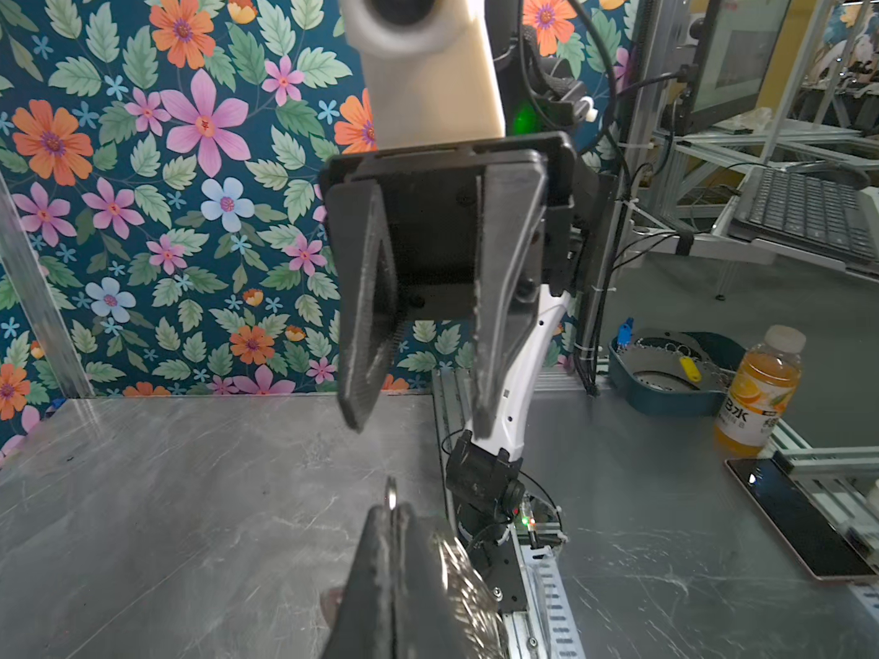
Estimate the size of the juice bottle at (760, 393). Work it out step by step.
True span ≈ 20.1 cm
Edge pixels: (734, 452), (790, 327)
Apparent span = √((790 − 734)² + (452 − 327)²) = 137 px
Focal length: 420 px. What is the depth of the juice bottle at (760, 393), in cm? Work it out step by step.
Depth = focal length × true span ÷ apparent span = 420 × 20.1 ÷ 137 = 61.6 cm
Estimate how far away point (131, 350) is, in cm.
83.0
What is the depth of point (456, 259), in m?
0.175
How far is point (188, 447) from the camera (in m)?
0.695
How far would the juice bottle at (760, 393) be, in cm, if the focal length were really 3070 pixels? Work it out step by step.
Depth = focal length × true span ÷ apparent span = 3070 × 20.1 ÷ 137 = 450.4 cm
